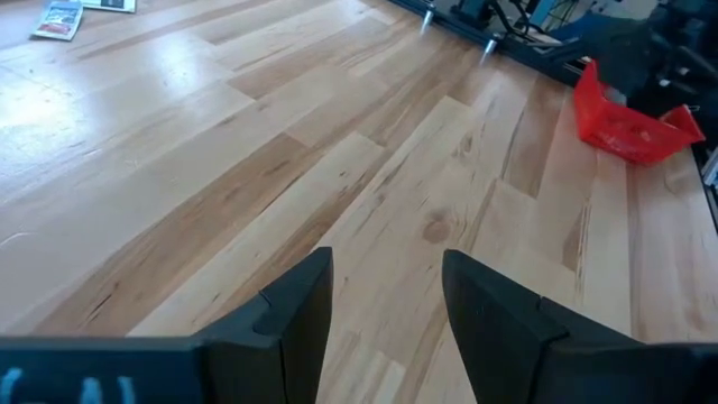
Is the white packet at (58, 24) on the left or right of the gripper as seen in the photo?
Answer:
Left
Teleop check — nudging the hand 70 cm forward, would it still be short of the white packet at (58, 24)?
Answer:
No
